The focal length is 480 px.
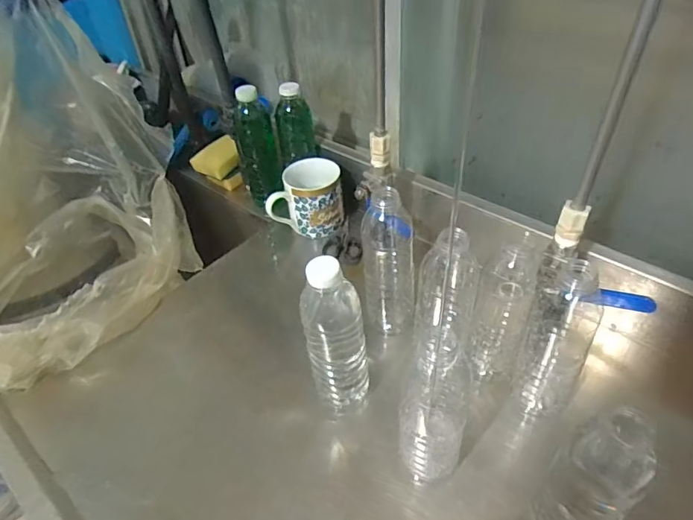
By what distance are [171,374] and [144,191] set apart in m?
0.279

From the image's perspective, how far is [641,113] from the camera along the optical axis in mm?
547

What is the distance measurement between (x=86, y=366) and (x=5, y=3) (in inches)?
18.03

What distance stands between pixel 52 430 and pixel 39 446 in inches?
0.82

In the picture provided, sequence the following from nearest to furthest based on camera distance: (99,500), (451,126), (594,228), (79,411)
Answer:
1. (99,500)
2. (79,411)
3. (594,228)
4. (451,126)

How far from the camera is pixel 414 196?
0.723m

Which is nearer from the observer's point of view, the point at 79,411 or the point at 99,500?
the point at 99,500

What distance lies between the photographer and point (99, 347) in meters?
0.630

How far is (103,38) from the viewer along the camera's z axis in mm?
1118

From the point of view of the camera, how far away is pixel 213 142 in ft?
2.960

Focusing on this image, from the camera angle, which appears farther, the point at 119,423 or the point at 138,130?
the point at 138,130

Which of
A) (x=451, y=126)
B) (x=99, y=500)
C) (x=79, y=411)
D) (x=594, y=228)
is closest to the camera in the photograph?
(x=99, y=500)

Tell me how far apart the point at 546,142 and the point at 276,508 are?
1.960ft

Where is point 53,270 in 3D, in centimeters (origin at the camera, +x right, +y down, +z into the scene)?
(-47.4, 1.6, 77.4)

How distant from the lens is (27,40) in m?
0.612

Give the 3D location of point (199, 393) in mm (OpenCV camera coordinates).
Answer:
(-196, 178, 638)

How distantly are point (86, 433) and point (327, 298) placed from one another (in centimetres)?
36.3

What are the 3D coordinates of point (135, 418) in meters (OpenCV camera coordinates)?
(-0.267, 0.201, 0.607)

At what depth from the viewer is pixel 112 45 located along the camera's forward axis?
3.700 feet

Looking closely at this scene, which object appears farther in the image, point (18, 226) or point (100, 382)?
point (18, 226)

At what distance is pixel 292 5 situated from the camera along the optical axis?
0.867 meters

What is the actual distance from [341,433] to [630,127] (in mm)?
489

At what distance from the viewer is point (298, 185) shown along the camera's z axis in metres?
0.767
